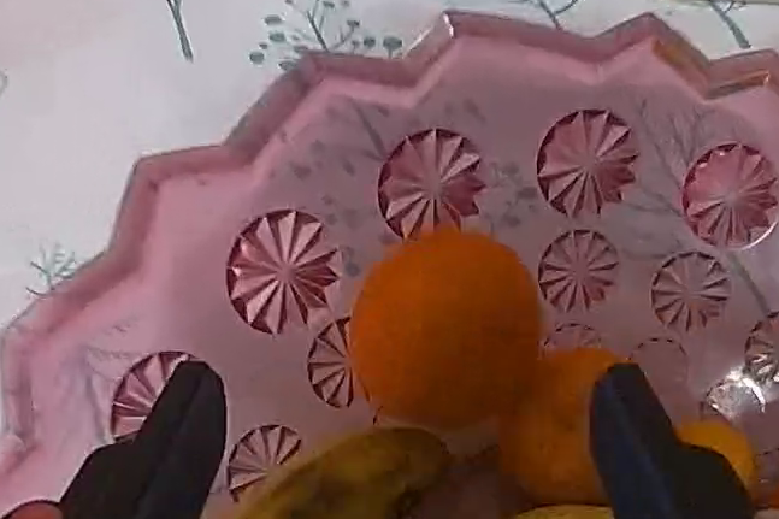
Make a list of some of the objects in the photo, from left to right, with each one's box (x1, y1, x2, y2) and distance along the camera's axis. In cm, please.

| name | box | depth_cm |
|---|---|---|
| orange fruit | [348, 229, 542, 430] | 15.3 |
| orange fruit | [498, 348, 619, 505] | 16.4 |
| orange fruit | [675, 418, 759, 495] | 17.1 |

